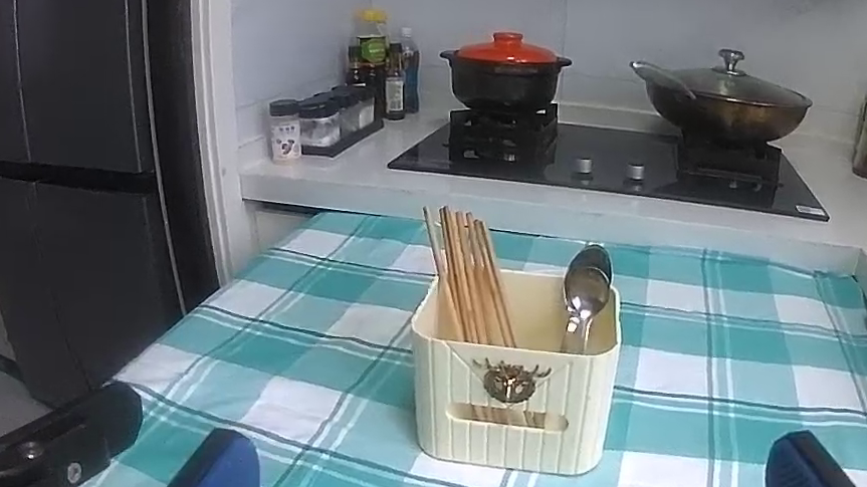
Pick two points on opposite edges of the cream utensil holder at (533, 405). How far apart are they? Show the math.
Physical size ~ 15.4 cm
Edge pixels: (415, 370), (615, 374)
Apparent size = sqrt((615 - 415)**2 + (374 - 370)**2) = 200 px
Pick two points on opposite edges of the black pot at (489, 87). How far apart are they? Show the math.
Physical size ~ 19.6 cm
Edge pixels: (452, 79), (557, 86)
Apparent size = sqrt((557 - 452)**2 + (86 - 79)**2) = 105 px
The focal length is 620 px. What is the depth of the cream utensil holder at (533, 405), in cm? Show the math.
Distance from the camera = focal length * physical size / apparent size = 620 * 15.4 / 200 = 47.7 cm
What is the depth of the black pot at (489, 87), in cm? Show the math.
Distance from the camera = focal length * physical size / apparent size = 620 * 19.6 / 105 = 115.7 cm
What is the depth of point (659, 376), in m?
0.63
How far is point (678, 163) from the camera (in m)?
1.11
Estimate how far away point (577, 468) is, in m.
0.49
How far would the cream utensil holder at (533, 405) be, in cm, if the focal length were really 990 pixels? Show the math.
Distance from the camera = focal length * physical size / apparent size = 990 * 15.4 / 200 = 76.2 cm
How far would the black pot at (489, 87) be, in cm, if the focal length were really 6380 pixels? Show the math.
Distance from the camera = focal length * physical size / apparent size = 6380 * 19.6 / 105 = 1190.9 cm
